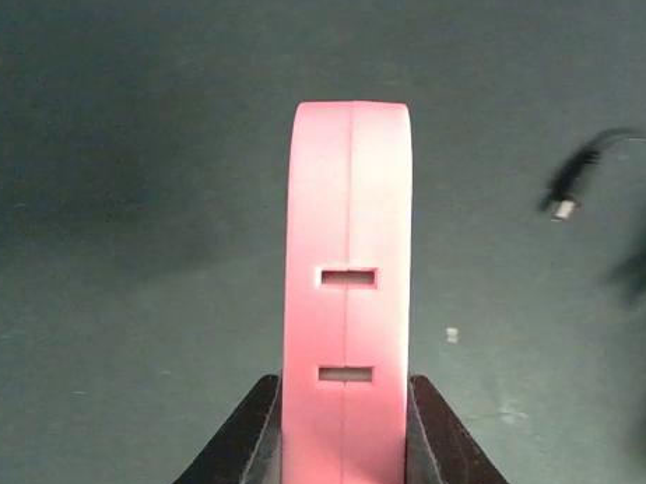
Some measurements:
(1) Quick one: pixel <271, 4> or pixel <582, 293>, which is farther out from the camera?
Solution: pixel <582, 293>
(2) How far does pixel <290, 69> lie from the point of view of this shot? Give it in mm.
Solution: about 162 millimeters
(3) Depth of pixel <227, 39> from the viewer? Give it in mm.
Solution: about 154 millimeters
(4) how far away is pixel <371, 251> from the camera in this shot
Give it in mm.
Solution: about 83 millimeters
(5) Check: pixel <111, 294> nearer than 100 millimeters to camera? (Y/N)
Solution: N
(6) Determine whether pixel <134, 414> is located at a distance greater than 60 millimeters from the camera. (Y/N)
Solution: Y
